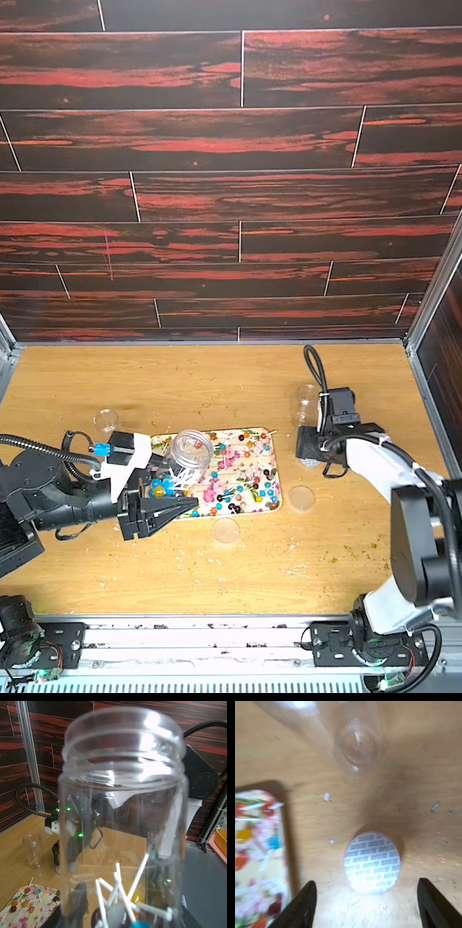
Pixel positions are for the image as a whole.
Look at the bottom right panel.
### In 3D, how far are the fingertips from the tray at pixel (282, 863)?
11.0 cm

